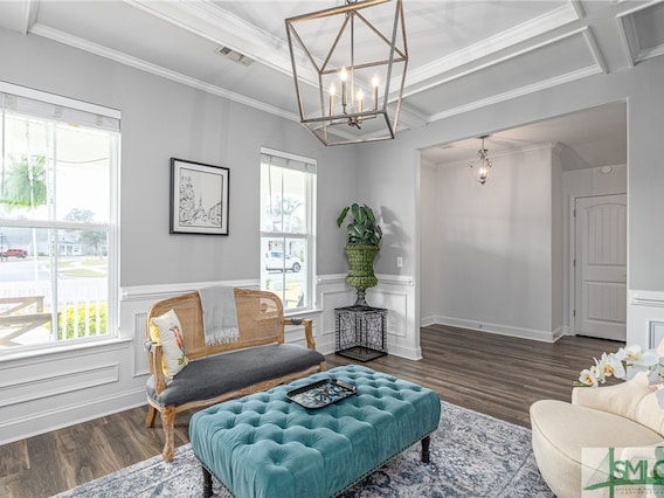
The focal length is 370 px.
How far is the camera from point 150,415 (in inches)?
105

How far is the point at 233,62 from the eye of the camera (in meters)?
3.08

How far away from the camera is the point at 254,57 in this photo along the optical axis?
9.37ft

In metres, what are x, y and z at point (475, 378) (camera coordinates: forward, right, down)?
(3.82, 1.47, 1.33)

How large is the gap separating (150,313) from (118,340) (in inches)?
15.5

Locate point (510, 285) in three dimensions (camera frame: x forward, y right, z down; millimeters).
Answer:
(5811, 2792, 578)

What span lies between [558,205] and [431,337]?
2.79 metres

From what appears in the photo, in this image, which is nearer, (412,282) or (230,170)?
(230,170)

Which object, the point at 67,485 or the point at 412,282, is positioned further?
the point at 412,282

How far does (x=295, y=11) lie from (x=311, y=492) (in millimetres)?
2839

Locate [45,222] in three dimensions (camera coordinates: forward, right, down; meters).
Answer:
(2.66, -2.09, -0.19)

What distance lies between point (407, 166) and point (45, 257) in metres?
3.75

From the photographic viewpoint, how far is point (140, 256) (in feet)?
10.1

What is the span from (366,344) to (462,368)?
126cm

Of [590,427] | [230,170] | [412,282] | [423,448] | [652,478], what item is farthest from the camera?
[412,282]

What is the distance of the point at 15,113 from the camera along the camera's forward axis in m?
2.51

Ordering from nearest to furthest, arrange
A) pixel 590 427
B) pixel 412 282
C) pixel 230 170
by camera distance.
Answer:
1. pixel 590 427
2. pixel 230 170
3. pixel 412 282

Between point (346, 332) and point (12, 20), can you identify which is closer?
point (12, 20)

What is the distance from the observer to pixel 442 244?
6683 mm

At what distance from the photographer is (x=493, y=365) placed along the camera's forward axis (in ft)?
14.0

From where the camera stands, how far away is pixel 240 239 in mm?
3761

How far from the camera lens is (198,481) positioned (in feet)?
6.77

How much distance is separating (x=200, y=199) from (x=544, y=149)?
480cm
